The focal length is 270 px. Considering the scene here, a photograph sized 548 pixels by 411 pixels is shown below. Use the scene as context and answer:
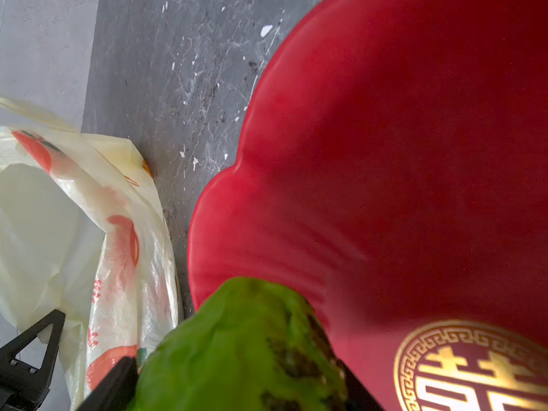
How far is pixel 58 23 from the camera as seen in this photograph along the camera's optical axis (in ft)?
1.365

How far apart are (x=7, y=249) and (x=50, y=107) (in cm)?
43.3

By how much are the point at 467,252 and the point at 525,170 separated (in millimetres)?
29

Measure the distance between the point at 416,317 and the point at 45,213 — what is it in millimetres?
364

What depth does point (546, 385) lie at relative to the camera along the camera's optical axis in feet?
0.308

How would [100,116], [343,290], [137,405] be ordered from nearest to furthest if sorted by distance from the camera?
[137,405] → [343,290] → [100,116]

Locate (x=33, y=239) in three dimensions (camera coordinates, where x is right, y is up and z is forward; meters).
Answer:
(-0.275, -0.036, 0.271)

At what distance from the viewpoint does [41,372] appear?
0.252 metres

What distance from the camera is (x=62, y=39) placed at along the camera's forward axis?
17.31 inches

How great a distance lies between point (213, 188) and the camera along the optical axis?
125 mm

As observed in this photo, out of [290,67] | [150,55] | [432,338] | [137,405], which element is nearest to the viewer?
[137,405]

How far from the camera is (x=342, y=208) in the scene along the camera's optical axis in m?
0.122

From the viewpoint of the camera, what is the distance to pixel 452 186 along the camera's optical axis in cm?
10.1

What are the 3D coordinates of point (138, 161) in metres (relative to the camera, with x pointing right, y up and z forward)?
(-0.157, 0.047, 0.291)

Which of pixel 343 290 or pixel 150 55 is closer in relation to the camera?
pixel 343 290

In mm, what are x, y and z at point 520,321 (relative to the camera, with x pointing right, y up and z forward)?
(76, -34, 97)

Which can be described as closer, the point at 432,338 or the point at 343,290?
the point at 432,338

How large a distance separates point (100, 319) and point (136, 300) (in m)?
0.028

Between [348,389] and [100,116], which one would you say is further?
[100,116]

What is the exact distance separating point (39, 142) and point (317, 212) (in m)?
0.195

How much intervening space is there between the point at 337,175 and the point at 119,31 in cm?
38.0

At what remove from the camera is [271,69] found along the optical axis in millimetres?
95

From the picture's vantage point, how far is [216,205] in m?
0.130
